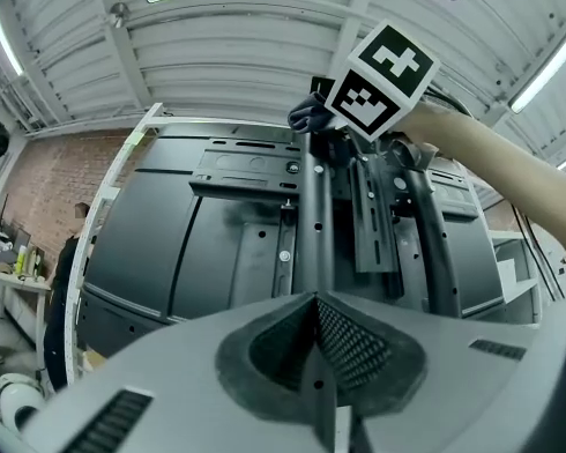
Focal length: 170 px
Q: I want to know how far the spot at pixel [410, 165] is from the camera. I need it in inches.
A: 7.2
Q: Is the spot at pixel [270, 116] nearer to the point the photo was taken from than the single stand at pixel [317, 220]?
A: nope
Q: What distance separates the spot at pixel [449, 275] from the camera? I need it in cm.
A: 19.2
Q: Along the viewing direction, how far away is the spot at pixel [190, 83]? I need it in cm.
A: 144.4
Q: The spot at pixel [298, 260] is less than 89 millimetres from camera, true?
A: nope
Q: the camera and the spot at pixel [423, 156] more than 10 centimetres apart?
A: yep
